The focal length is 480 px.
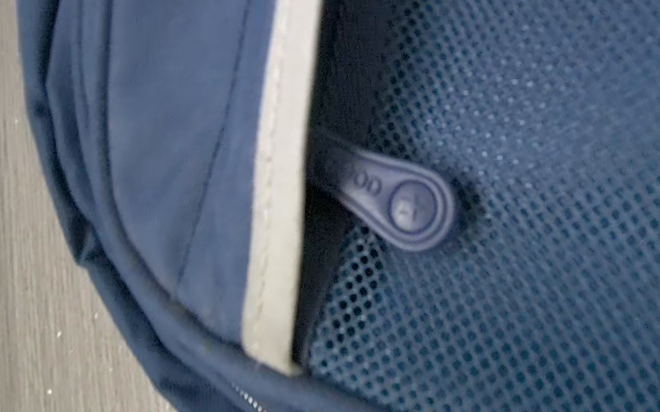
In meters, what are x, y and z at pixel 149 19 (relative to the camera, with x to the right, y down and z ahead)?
(-0.032, -0.032, 0.091)

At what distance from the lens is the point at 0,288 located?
24.5 centimetres

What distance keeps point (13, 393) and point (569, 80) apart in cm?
25.8

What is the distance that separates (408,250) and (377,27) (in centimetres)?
3.3

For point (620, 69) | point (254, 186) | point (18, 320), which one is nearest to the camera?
point (620, 69)

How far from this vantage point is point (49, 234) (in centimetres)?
23.6

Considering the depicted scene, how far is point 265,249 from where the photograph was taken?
0.259 feet

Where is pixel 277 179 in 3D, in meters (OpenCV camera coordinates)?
(-0.008, -0.004, 0.076)

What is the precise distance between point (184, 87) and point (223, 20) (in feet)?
0.045

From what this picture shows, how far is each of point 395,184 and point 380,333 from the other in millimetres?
23

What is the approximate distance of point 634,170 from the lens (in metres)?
0.058

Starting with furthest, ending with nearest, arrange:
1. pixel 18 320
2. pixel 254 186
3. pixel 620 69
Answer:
pixel 18 320 → pixel 254 186 → pixel 620 69

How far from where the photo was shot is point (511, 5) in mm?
63

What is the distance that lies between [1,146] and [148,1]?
0.668 ft

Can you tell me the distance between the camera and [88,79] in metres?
0.103

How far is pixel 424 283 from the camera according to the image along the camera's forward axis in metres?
0.074

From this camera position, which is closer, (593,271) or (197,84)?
(593,271)

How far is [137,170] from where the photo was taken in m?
0.095

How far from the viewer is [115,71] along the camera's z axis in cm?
9.6

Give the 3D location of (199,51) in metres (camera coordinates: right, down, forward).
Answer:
(-0.022, -0.025, 0.084)

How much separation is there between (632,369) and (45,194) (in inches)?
9.67

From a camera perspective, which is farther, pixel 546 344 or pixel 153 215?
pixel 153 215

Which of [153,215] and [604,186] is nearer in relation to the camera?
[604,186]
